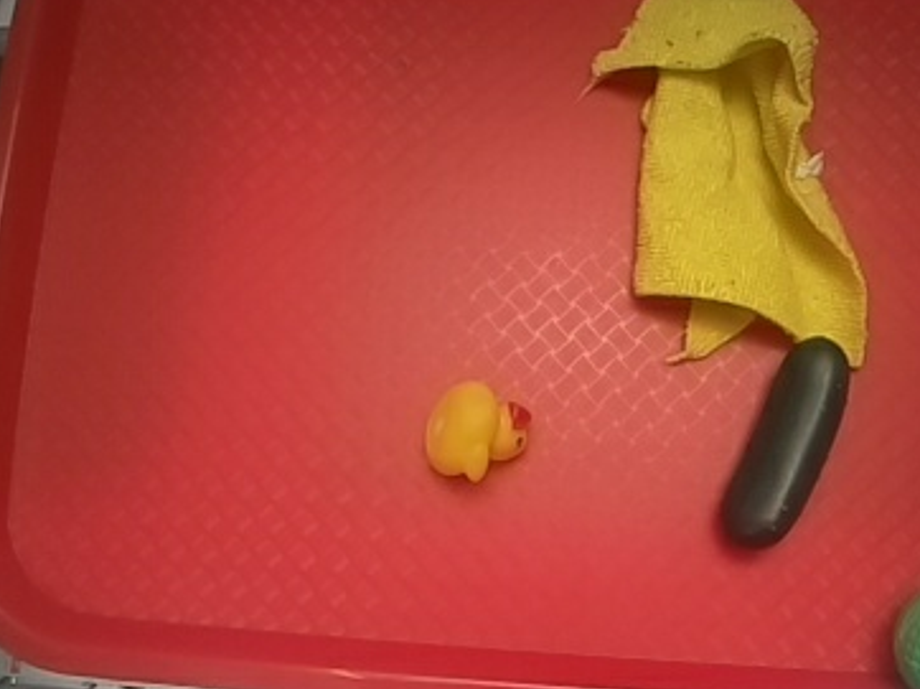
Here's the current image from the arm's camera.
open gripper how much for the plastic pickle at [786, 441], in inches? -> 1.0
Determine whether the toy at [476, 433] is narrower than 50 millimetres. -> yes
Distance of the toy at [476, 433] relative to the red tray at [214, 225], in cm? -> 12.7
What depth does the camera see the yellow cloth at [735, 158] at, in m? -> 0.290
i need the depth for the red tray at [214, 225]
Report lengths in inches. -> 11.7
